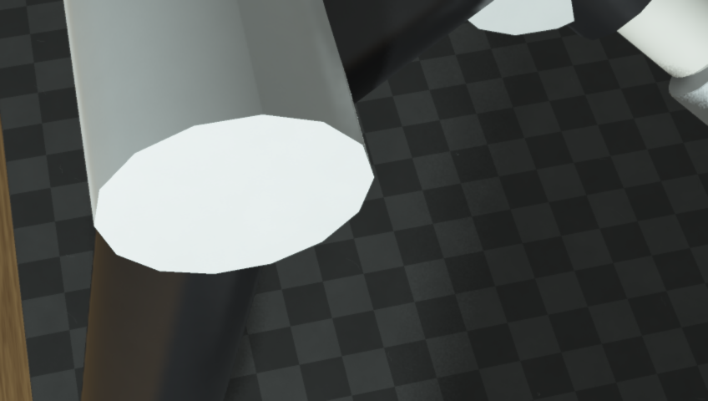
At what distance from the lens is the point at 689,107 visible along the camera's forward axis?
0.600 meters

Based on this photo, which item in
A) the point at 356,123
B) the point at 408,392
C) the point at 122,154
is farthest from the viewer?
the point at 408,392

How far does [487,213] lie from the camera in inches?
40.11

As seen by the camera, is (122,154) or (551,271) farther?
(551,271)

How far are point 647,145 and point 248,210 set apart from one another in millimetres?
710

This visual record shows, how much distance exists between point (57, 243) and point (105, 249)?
0.526m

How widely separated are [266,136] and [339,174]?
35 mm

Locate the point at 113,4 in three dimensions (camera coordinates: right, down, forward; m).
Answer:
(-0.075, -0.061, 0.399)

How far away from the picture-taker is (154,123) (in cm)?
37.1

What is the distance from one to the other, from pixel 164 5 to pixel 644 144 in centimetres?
73.6

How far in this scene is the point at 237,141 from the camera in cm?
37.6

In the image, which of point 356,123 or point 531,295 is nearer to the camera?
point 356,123

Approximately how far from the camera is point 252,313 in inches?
37.92

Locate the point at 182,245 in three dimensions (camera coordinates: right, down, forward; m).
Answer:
(-0.056, 0.015, 0.418)

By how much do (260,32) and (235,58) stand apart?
0.57 inches

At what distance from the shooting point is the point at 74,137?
1.044 metres

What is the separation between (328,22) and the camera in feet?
1.371

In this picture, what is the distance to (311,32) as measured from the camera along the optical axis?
0.402m

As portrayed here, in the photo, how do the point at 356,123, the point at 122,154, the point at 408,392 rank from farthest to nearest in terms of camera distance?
the point at 408,392
the point at 356,123
the point at 122,154

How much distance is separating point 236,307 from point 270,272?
477 millimetres

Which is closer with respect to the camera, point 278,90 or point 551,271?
point 278,90

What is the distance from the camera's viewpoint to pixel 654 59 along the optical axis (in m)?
0.597

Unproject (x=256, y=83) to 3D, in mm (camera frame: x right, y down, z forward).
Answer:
(-29, -34, 373)
